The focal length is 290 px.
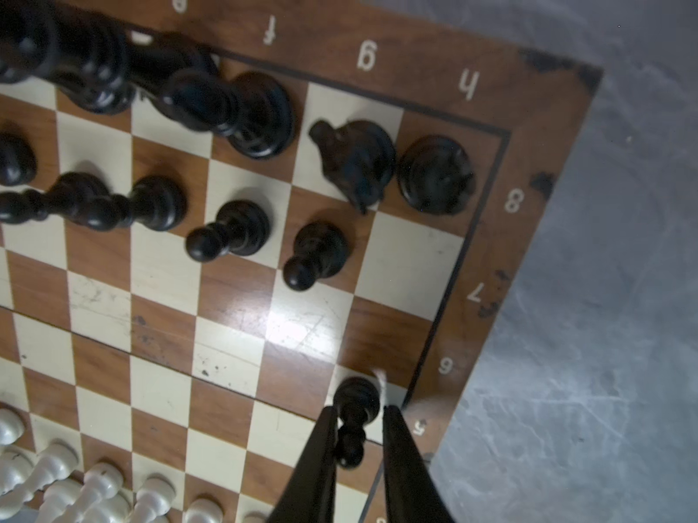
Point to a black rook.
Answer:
(437, 174)

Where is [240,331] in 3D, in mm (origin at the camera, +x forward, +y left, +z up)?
(104, 37, -23)

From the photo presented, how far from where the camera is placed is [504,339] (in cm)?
10.4

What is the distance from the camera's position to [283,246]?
0.300 feet

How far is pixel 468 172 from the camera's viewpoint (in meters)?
0.068

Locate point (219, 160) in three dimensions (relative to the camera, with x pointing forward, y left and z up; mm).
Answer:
(87, 38, 28)

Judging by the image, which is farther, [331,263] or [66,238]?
[66,238]

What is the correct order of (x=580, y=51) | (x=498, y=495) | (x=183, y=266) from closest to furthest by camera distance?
(x=580, y=51), (x=183, y=266), (x=498, y=495)

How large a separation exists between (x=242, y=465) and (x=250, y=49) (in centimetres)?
14.0

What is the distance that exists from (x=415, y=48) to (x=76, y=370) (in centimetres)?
16.5

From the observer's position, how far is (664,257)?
0.086 metres

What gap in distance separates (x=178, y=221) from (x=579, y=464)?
169 mm

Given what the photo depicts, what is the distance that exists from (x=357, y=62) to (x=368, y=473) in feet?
0.422

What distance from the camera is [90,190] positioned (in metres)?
0.092

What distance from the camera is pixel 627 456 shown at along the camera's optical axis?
10.9cm

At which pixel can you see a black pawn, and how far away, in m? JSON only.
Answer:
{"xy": [355, 410], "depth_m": 0.093}

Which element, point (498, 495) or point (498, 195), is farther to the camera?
point (498, 495)

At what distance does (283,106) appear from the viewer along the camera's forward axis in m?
0.073

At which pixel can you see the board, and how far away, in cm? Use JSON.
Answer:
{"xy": [230, 317], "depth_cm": 10.3}

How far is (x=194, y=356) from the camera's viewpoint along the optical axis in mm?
111
